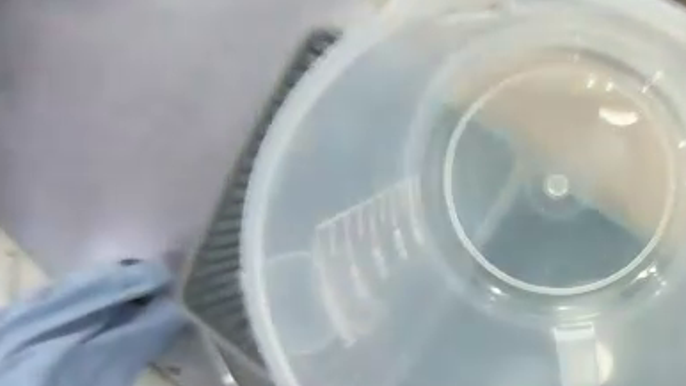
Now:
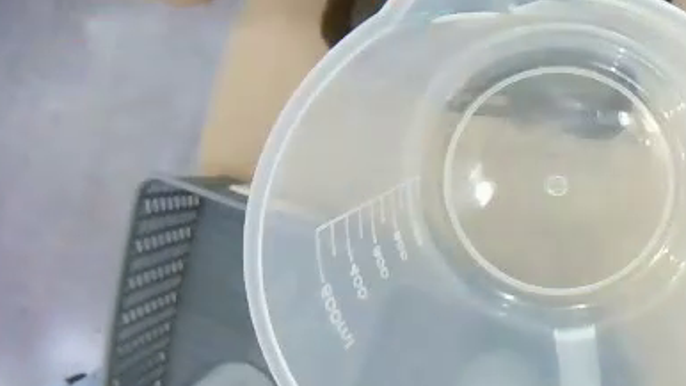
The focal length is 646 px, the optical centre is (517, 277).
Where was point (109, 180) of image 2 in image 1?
[210, 81]
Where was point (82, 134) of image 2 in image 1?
[194, 32]
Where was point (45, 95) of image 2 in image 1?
out of view
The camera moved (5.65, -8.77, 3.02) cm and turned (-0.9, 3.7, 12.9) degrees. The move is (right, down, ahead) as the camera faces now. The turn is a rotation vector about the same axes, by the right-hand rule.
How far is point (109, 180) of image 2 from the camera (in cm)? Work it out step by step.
In image 1: (210, 81)
Lens distortion: too large to triangulate
Depth by eye ≈ 150.7 cm
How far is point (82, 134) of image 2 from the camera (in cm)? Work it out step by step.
In image 1: (194, 32)
Lens distortion: too large to triangulate
Depth by eye ≈ 147.6 cm
